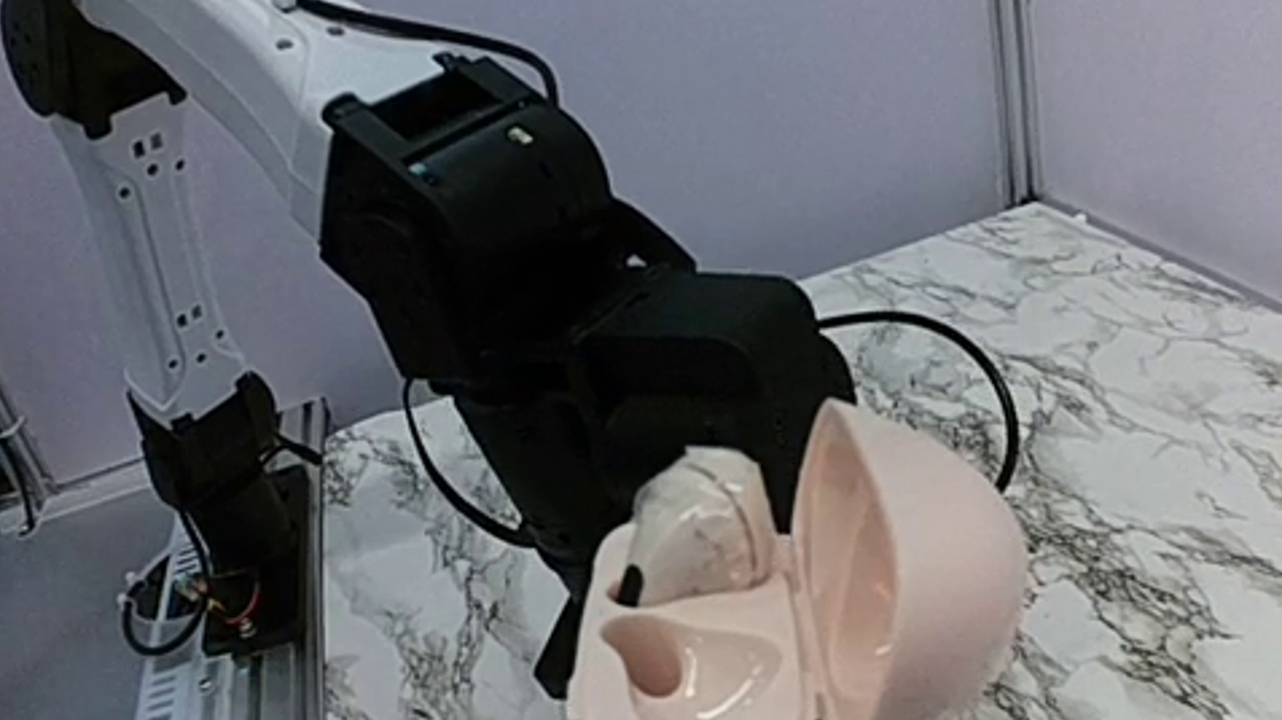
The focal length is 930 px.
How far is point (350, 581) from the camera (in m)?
0.545
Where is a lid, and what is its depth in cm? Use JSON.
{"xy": [909, 552], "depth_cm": 6.8}
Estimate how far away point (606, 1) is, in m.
0.753
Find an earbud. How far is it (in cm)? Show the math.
Position in the image: (700, 517)
Edges: (635, 527), (772, 527)
Apparent span = 772 − 635 = 137 px
Physical span ≈ 1.4 cm
Depth = focal length × physical span ÷ apparent span = 930 × 1.4 ÷ 137 = 9.5 cm
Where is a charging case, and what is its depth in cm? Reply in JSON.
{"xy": [678, 678], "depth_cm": 7.7}
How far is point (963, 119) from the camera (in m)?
0.911
